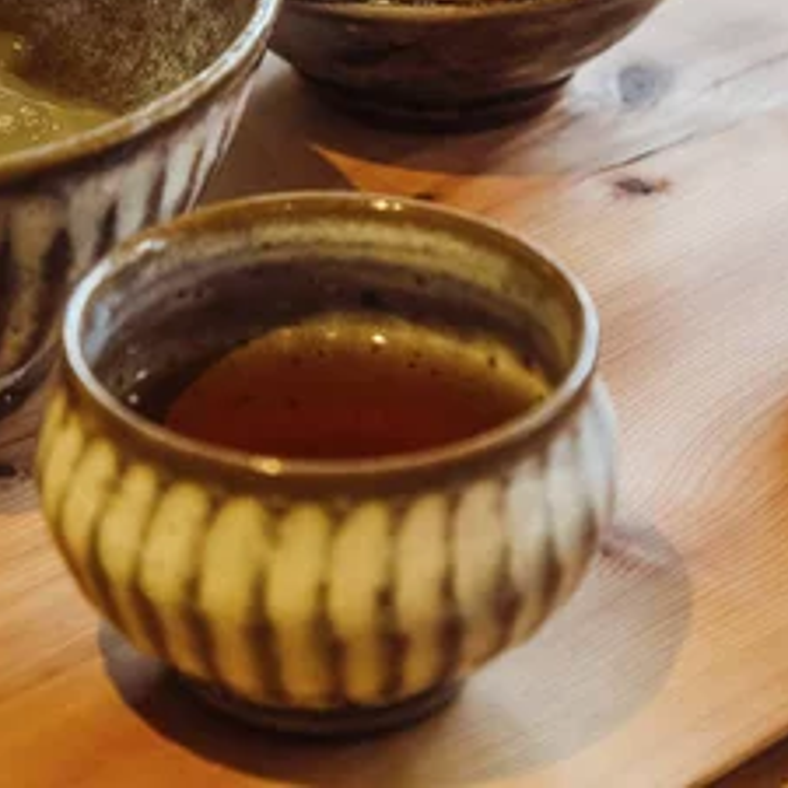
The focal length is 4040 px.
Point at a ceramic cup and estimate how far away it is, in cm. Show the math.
Location: (323, 530)
Opposite edges: (43, 432), (611, 509)
Size in the image = √((611 − 43)² + (509 − 432)²) = 573 px
Real size ≈ 8.6 cm
Distance = focal length × real size / size in the image = 4040 × 8.6 / 573 = 60.6 cm
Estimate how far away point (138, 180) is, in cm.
66.1
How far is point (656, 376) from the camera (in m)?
0.728
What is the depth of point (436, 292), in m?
0.650
